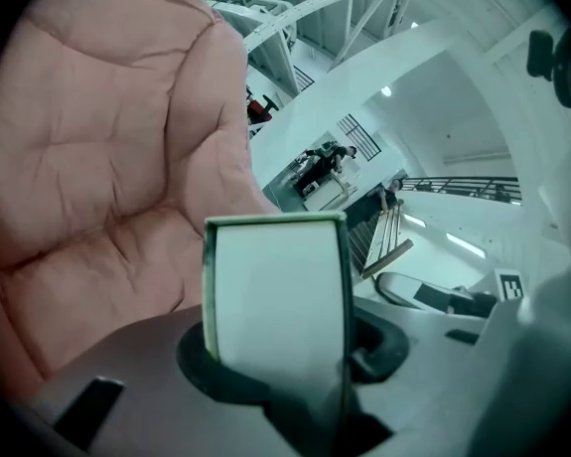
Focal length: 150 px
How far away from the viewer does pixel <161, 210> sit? In this image, the depth of pixel <161, 210> is roughly 28cm.
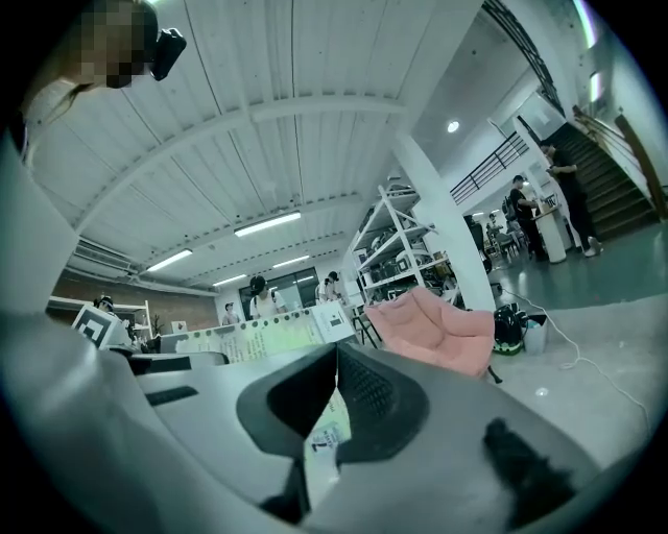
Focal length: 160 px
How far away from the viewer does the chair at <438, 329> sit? In this image, the depth of the chair at <438, 329> is roughly 108cm.
